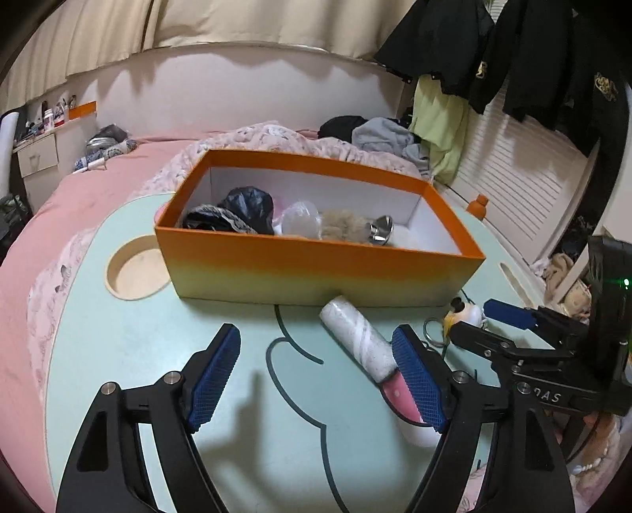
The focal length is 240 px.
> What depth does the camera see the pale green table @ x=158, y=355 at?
13.1cm
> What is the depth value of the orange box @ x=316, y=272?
15.6cm
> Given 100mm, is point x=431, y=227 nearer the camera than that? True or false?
False
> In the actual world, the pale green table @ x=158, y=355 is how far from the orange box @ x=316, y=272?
12.3cm
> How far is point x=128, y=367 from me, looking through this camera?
11.8cm
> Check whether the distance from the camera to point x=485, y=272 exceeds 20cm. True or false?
True
